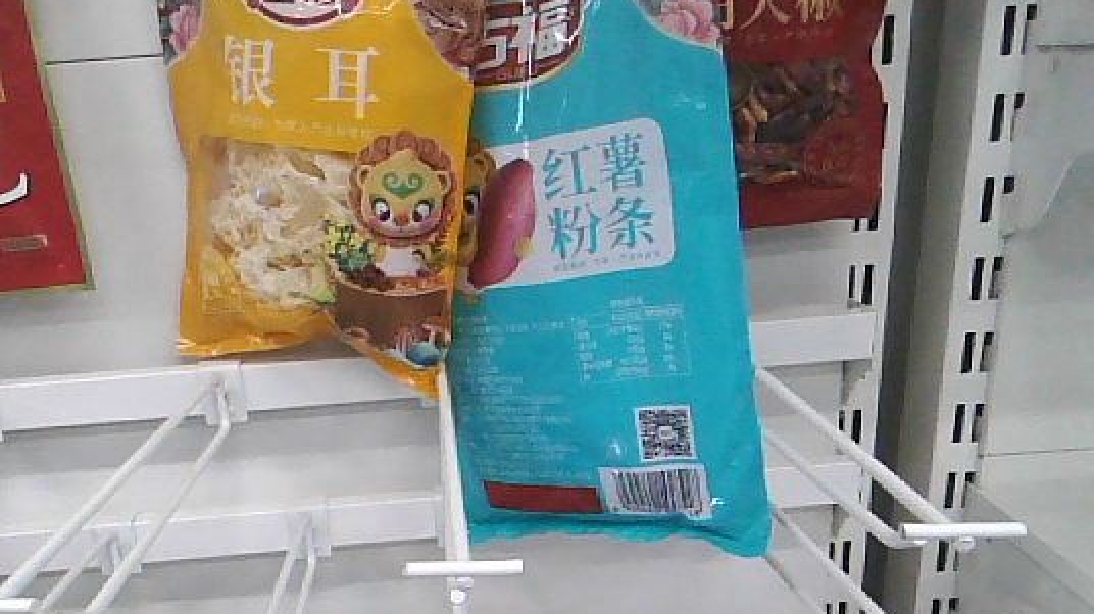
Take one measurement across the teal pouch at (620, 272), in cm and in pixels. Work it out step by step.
True size ≈ 14.7 cm
Opposite edges: (460, 289), (742, 260)
Size in the image = √((742 − 460)² + (289 − 260)²) = 283 px
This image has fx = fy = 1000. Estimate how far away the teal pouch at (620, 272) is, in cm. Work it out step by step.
Depth = focal length × true size / size in the image = 1000 × 14.7 / 283 = 51.9 cm
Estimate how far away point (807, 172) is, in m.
0.56
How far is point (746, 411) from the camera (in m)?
0.51
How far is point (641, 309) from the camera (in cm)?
51.2
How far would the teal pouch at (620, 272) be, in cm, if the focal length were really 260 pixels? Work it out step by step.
Depth = focal length × true size / size in the image = 260 × 14.7 / 283 = 13.5 cm
